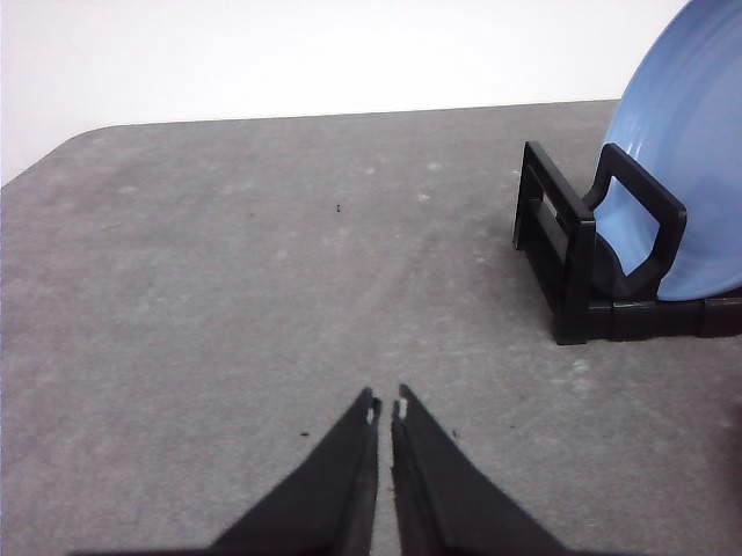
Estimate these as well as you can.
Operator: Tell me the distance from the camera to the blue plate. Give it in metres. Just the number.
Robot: 0.359
